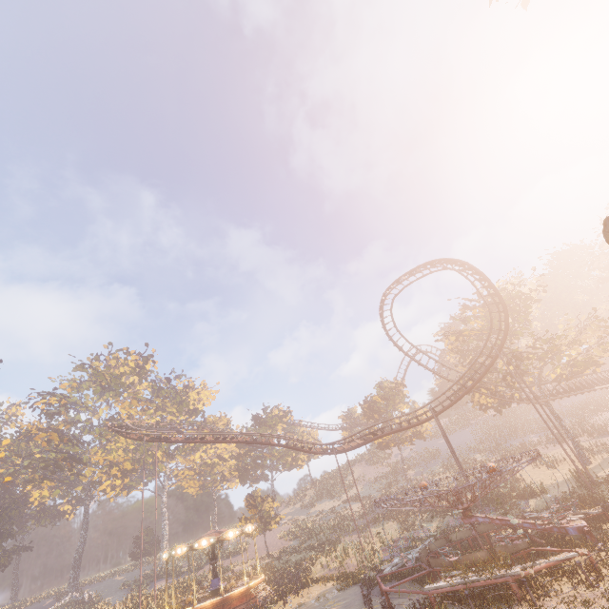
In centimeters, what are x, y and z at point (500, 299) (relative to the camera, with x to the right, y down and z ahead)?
(1752, -47, 2716)

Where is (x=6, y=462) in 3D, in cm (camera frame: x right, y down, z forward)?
(-5857, 3110, 5978)

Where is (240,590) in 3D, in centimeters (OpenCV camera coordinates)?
(-480, 2138, 2277)

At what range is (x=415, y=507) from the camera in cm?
1825

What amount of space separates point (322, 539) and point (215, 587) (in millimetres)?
16503

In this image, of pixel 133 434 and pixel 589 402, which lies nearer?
pixel 133 434

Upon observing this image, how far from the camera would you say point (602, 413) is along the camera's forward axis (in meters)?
44.8

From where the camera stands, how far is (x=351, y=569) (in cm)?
2505

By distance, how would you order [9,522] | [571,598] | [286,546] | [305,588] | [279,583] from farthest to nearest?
[9,522]
[286,546]
[279,583]
[305,588]
[571,598]

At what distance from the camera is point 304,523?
47406 millimetres

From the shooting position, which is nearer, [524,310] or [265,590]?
[265,590]

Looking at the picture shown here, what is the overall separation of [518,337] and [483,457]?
22950 mm

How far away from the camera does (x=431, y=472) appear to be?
47.9m

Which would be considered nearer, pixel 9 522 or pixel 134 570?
pixel 9 522

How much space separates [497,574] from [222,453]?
64.1 metres

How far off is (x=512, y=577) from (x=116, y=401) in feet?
234

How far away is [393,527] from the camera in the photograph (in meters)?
34.1

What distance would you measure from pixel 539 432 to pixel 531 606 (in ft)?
159

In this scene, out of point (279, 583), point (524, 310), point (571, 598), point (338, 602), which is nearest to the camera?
point (571, 598)

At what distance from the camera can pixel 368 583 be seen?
1783 cm

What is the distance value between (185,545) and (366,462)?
55812mm

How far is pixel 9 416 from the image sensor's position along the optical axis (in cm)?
6681

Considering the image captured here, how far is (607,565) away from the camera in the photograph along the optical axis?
1130cm
